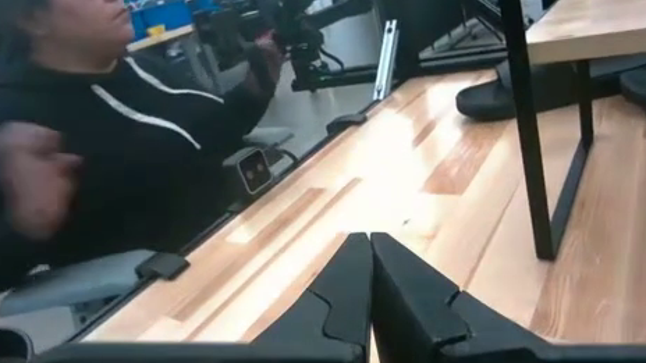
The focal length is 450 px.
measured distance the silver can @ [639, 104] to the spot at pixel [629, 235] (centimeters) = Not in this picture.
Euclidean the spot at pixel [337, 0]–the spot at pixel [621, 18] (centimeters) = 81.6
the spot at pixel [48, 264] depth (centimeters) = 51.4
